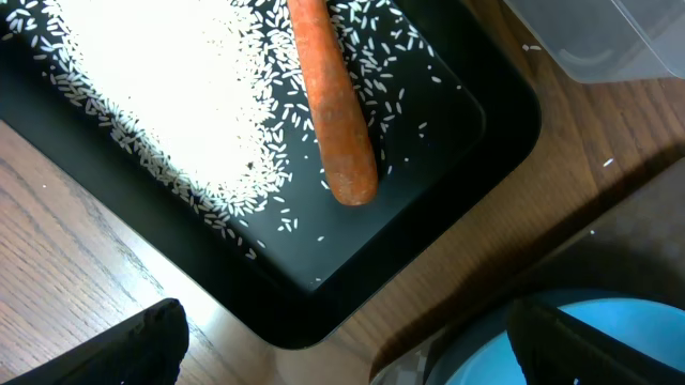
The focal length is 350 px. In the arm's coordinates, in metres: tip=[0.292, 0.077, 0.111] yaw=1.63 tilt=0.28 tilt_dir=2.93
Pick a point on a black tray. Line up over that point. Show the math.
Black tray: at (291, 311)
Where the gripper would land: (328, 212)
Error right in the picture ≈ -0.024 m
Error up in the picture ≈ -0.063 m
Picture right, in the arm's axes = (cos(yaw), sin(yaw)) = (cos(1.63), sin(1.63)) = (-0.059, 0.998)
Picture up, in the arm's axes = (-sin(yaw), cos(yaw)) = (-0.998, -0.059)
Move = error right × picture right + error up × picture up = -0.024 × (-0.059, 0.998) + (-0.063) × (-0.998, -0.059) = (0.064, -0.020) m
Goal = tip + move = (0.292, 0.077) + (0.064, -0.020) = (0.356, 0.057) m
Length of the move = √(0.064² + (-0.020)²) = 0.067 m
Lined up before the move (within 0.02 m)? 0.067 ≥ 0.02, so no
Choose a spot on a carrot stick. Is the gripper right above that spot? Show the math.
Carrot stick: at (346, 149)
Where the gripper would land: (328, 212)
Error right in the picture ≈ 0.007 m
Error up in the picture ≈ 0.040 m
Picture right, in the arm's axes = (cos(yaw), sin(yaw)) = (cos(1.63), sin(1.63)) = (-0.059, 0.998)
Picture up, in the arm's axes = (-sin(yaw), cos(yaw)) = (-0.998, -0.059)
Move = error right × picture right + error up × picture up = 0.007 × (-0.059, 0.998) + 0.040 × (-0.998, -0.059) = (-0.040, 0.005) m
Goal = tip + move = (0.292, 0.077) + (-0.040, 0.005) = (0.252, 0.082) m
Length of the move = √((-0.040)² + 0.005²) = 0.040 m
Lined up (within 0.02 m)? 0.040 ≥ 0.02, so no
